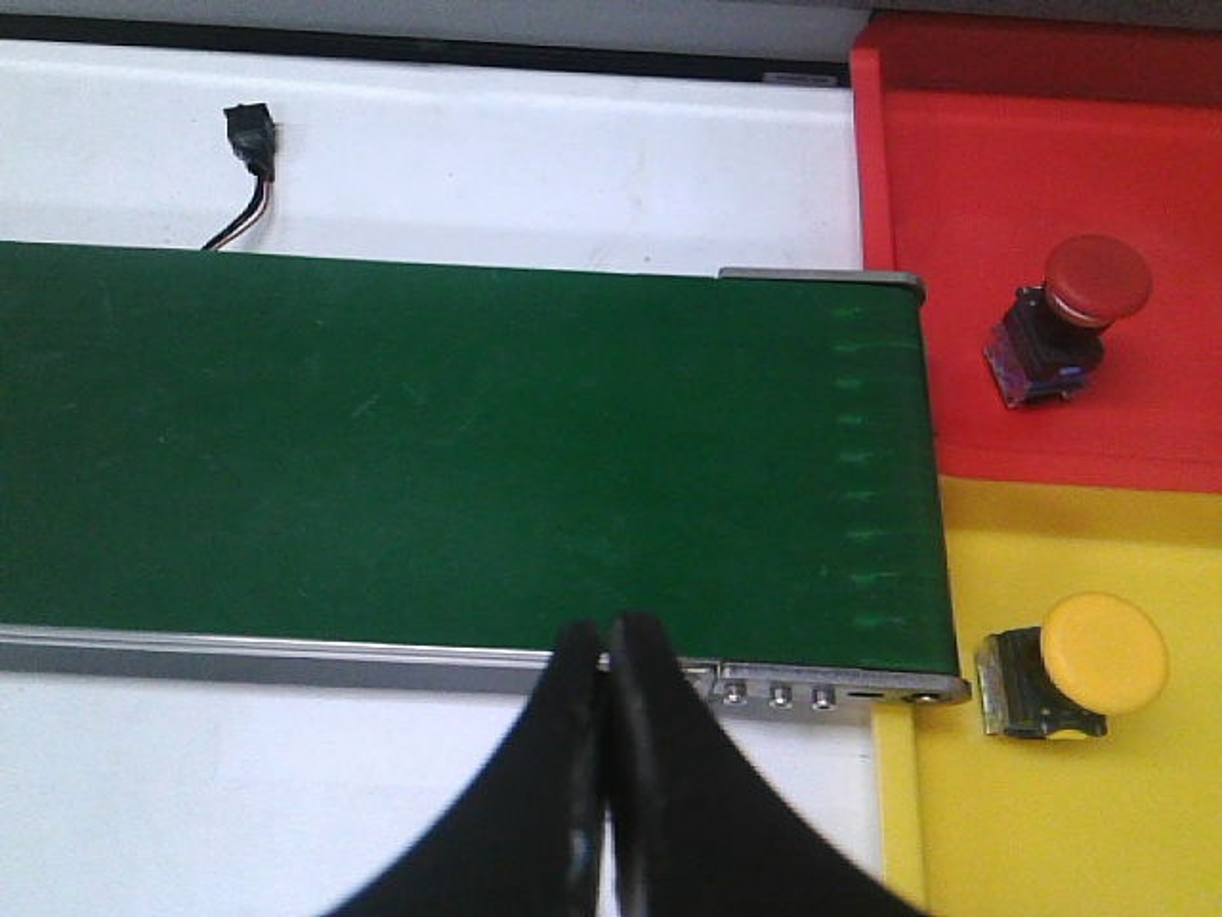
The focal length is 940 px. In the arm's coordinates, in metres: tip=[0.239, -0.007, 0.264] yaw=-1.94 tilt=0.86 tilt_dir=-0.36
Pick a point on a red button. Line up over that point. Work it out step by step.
Red button: at (1096, 277)
Going straight down, the gripper lands at: (638, 865)
Error right in the picture ≈ 0.178 m
Error up in the picture ≈ 0.193 m
Picture right, in the arm's axes = (cos(yaw), sin(yaw)) = (cos(-1.94), sin(-1.94)) = (-0.361, -0.933)
Picture up, in the arm's axes = (-sin(yaw), cos(yaw)) = (0.933, -0.361)
Move = error right × picture right + error up × picture up = 0.178 × (-0.361, -0.933) + 0.193 × (0.933, -0.361) = (0.116, -0.236) m
Goal = tip + move = (0.239, -0.007) + (0.116, -0.236) = (0.355, -0.243) m
Length of the move = √(0.116² + (-0.236)²) = 0.263 m
Lined up before moving (within 0.02 m)? 0.263 ≥ 0.02, so no
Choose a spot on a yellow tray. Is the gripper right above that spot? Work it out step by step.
Yellow tray: at (999, 826)
Going straight down, the gripper lands at: (638, 865)
Error right in the picture ≈ 0.131 m
Error up in the picture ≈ 0.012 m
Picture right, in the arm's axes = (cos(yaw), sin(yaw)) = (cos(-1.94), sin(-1.94)) = (-0.361, -0.933)
Picture up, in the arm's axes = (-sin(yaw), cos(yaw)) = (0.933, -0.361)
Move = error right × picture right + error up × picture up = 0.131 × (-0.361, -0.933) + 0.012 × (0.933, -0.361) = (-0.036, -0.127) m
Goal = tip + move = (0.239, -0.007) + (-0.036, -0.127) = (0.203, -0.134) m
Length of the move = √((-0.036)² + (-0.127)²) = 0.132 m
Lined up (within 0.02 m)? 0.132 ≥ 0.02, so no
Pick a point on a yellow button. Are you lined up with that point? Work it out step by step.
Yellow button: at (1104, 650)
Going straight down, the gripper lands at: (638, 865)
Error right in the picture ≈ 0.147 m
Error up in the picture ≈ 0.053 m
Picture right, in the arm's axes = (cos(yaw), sin(yaw)) = (cos(-1.94), sin(-1.94)) = (-0.361, -0.933)
Picture up, in the arm's axes = (-sin(yaw), cos(yaw)) = (0.933, -0.361)
Move = error right × picture right + error up × picture up = 0.147 × (-0.361, -0.933) + 0.053 × (0.933, -0.361) = (-0.004, -0.156) m
Goal = tip + move = (0.239, -0.007) + (-0.004, -0.156) = (0.235, -0.163) m
Length of the move = √((-0.004)² + (-0.156)²) = 0.156 m
Lined up (within 0.02 m)? 0.156 ≥ 0.02, so no
